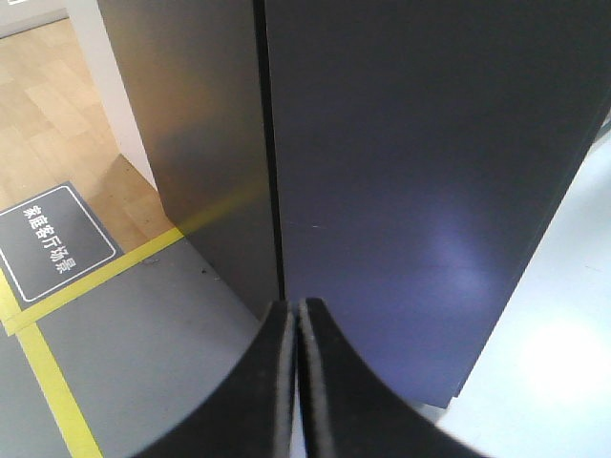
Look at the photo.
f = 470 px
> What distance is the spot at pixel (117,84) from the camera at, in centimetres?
It's about 125.6 cm away.
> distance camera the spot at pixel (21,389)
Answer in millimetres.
Somewhere near 1115 mm.
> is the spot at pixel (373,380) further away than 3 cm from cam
Yes
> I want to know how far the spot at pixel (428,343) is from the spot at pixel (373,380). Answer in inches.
The distance is about 33.2 in.
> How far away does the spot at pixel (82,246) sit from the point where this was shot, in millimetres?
Maybe 1388 mm.
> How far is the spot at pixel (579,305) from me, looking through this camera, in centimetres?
It's roughly 122.1 cm from the lens.
